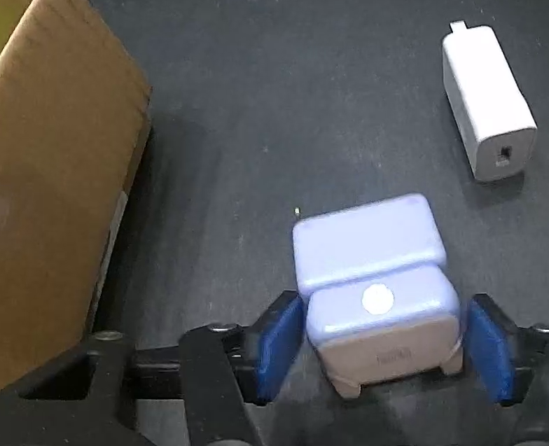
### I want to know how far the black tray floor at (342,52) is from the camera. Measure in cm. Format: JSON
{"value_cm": 23.4}

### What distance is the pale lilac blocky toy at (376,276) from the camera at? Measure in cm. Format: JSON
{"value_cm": 12.8}

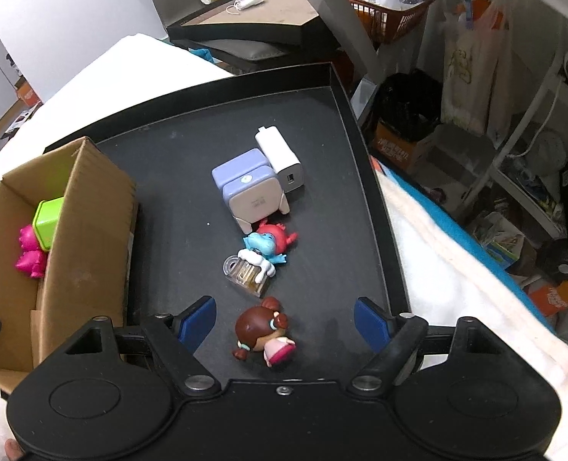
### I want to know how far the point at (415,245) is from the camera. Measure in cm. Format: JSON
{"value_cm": 21.3}

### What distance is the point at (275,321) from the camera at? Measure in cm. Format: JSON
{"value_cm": 17.8}

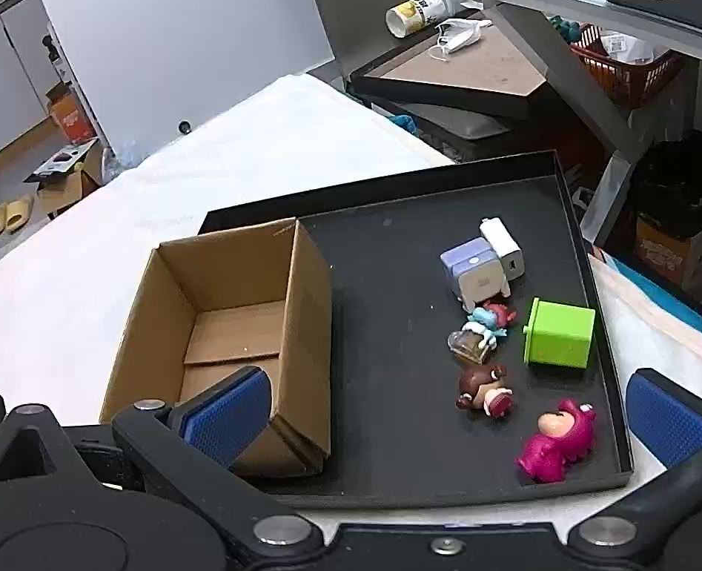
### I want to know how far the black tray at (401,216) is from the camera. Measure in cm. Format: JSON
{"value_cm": 59.8}

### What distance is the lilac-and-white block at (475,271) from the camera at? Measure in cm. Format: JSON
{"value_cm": 46.1}

